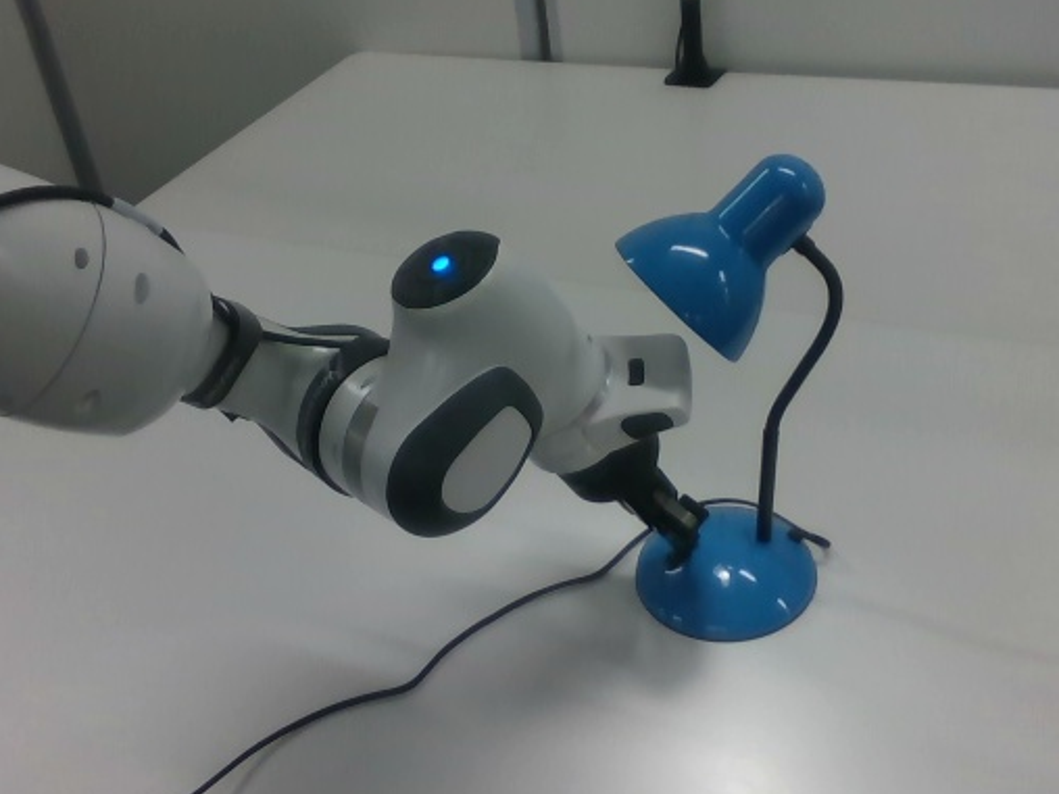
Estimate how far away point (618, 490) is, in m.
0.86
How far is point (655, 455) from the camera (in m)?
0.87
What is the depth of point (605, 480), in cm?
85.2
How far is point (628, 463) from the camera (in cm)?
85.1
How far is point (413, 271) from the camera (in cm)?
74.7
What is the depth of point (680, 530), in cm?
88.1
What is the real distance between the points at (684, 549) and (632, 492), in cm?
12.7
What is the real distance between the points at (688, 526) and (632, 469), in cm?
6.3
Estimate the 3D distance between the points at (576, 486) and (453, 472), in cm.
16.3
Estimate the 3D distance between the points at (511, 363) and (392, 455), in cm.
8.9
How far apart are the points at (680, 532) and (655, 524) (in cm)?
5.0
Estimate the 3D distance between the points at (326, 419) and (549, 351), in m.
0.14
